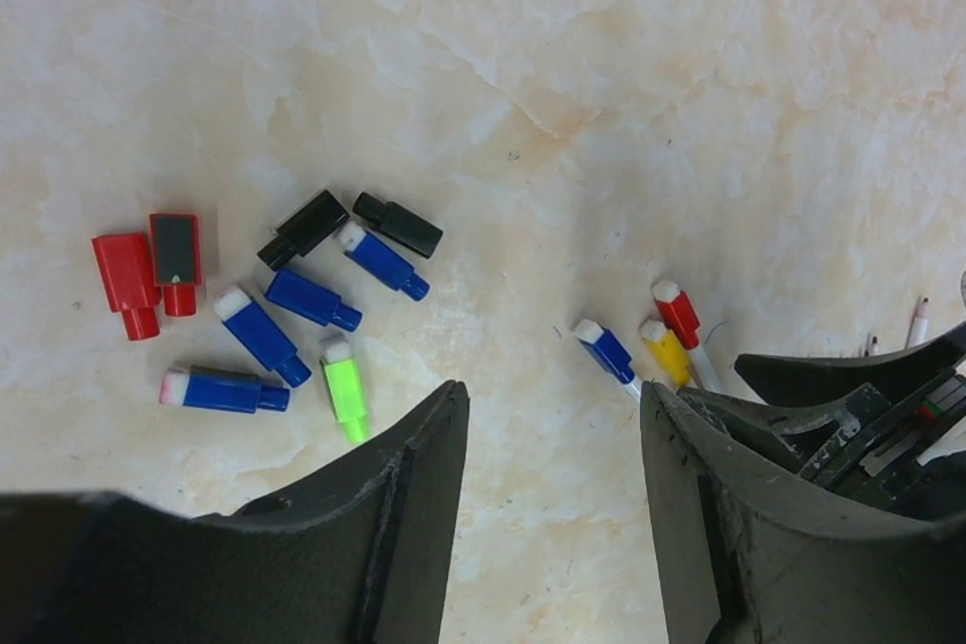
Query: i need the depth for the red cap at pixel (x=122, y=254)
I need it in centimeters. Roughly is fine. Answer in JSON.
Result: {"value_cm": 18}
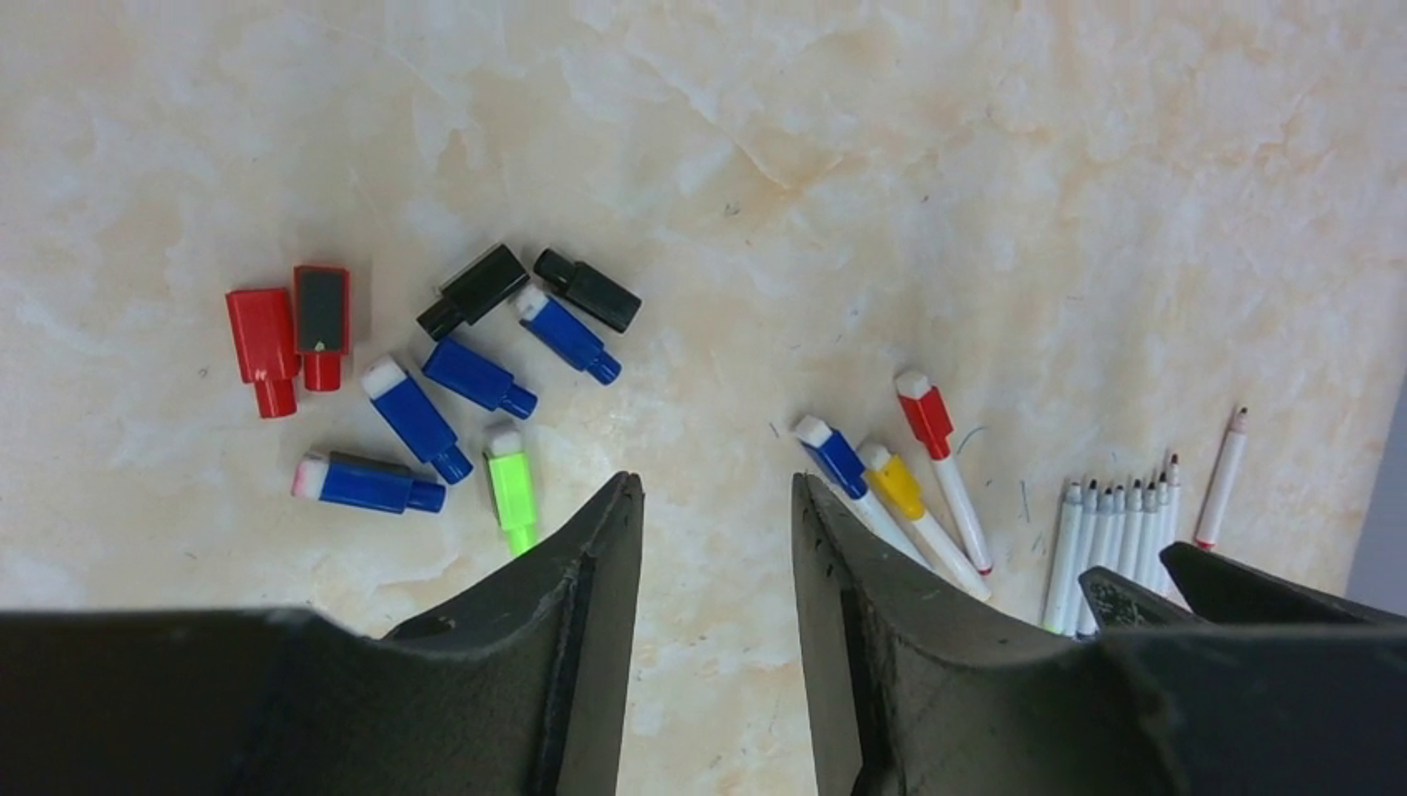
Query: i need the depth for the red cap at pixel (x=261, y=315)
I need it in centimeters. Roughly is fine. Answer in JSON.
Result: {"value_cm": 18}
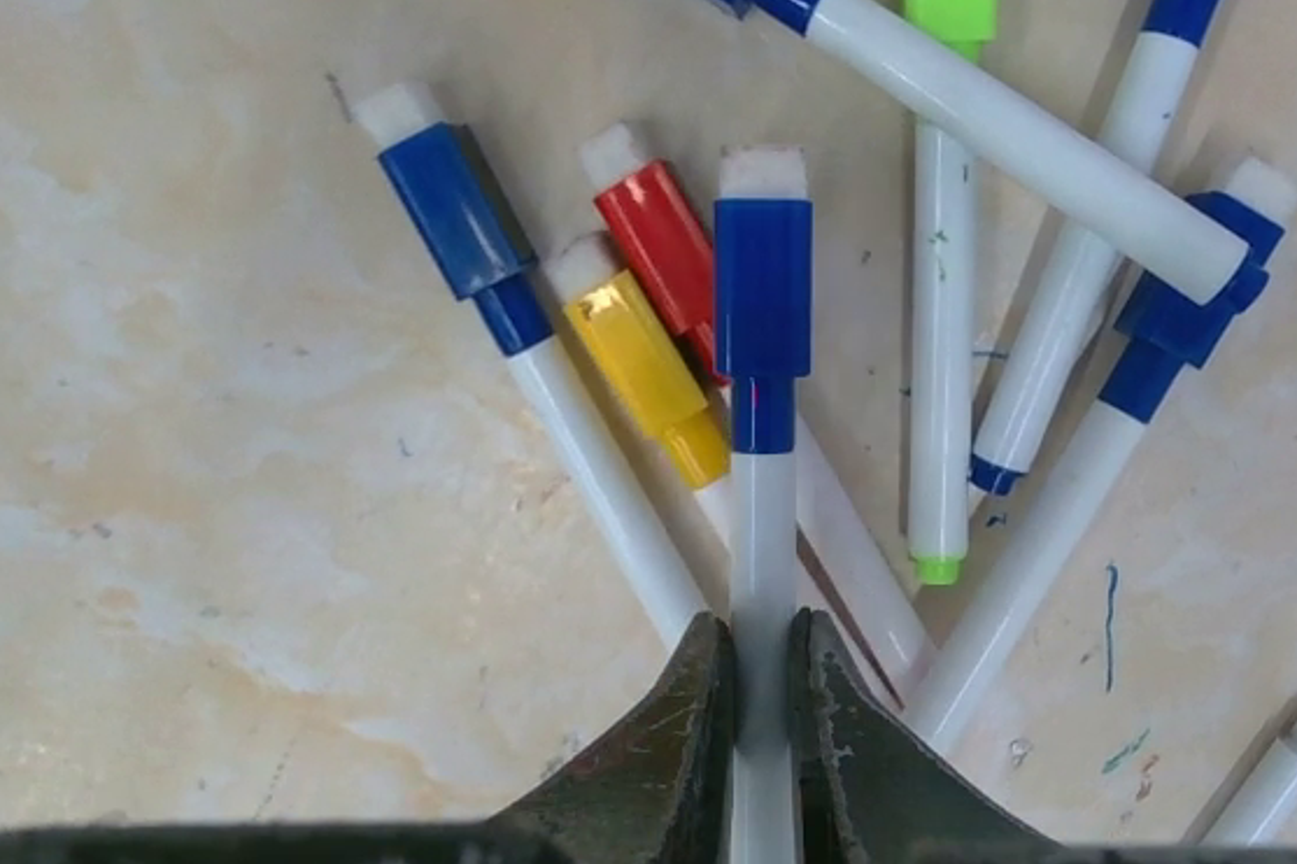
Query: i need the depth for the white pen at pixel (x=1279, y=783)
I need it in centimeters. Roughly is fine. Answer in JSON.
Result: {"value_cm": 18}
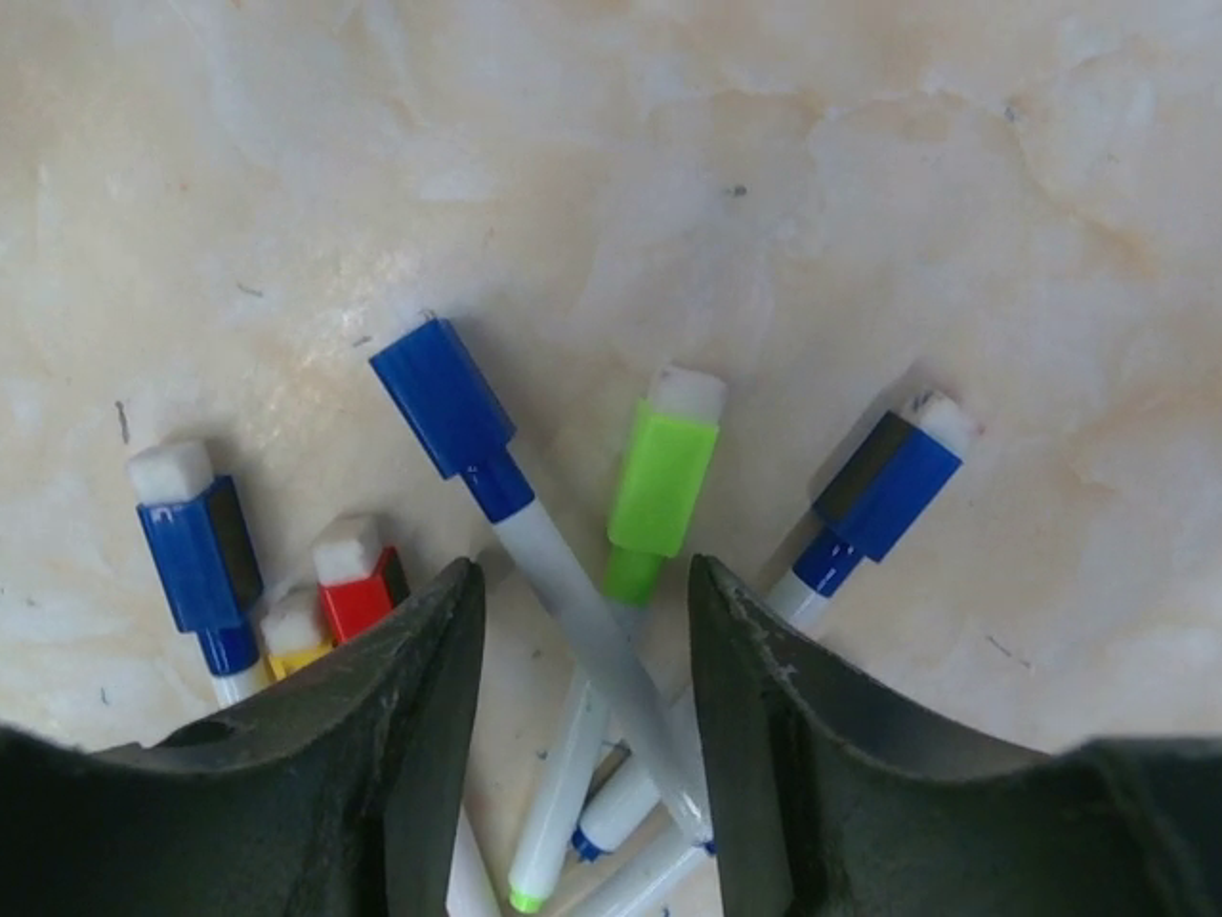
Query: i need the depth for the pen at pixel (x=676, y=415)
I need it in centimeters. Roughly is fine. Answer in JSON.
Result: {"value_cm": 13}
